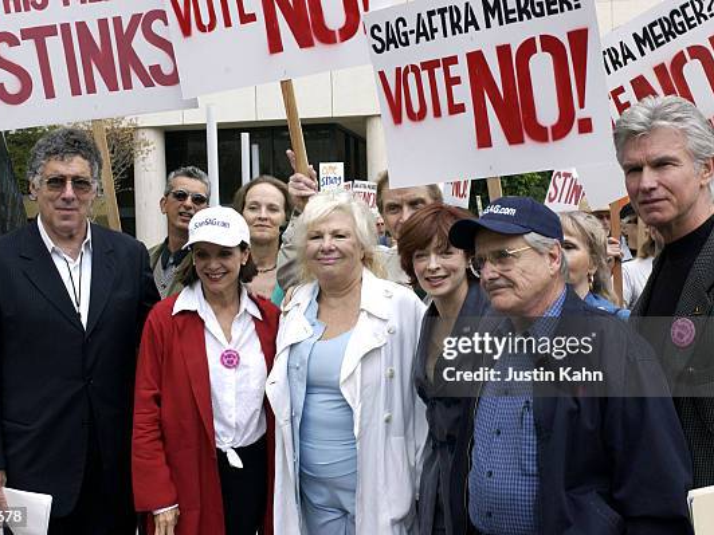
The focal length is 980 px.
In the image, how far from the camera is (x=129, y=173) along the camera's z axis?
35685mm

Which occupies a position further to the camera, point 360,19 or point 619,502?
point 360,19

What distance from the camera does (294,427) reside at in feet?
11.7

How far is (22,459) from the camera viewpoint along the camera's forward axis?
3.60 metres

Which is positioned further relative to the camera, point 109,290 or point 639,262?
point 639,262

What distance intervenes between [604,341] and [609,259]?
293 cm

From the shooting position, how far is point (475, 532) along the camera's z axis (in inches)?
112

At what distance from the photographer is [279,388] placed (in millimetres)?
3565

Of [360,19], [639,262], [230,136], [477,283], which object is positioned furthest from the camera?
[230,136]

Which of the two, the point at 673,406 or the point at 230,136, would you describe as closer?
the point at 673,406

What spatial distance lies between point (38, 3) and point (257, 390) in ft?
7.56

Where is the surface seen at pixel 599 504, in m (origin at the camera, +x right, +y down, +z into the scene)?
(0.62, 0.61, 2.50)

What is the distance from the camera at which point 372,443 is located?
352 cm

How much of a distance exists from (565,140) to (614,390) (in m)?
1.94

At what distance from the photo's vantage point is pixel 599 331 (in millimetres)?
2563

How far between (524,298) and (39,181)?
1.94m

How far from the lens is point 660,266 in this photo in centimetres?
302

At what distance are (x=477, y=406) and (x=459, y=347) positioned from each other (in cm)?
43

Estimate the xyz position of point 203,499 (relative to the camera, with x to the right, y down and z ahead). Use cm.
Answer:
(-57, 86, 364)

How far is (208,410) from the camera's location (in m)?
3.61

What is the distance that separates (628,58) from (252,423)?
8.72 feet

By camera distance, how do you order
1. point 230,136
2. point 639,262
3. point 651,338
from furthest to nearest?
1. point 230,136
2. point 639,262
3. point 651,338

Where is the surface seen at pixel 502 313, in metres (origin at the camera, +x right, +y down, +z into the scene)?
(0.42, 0.13, 2.85)
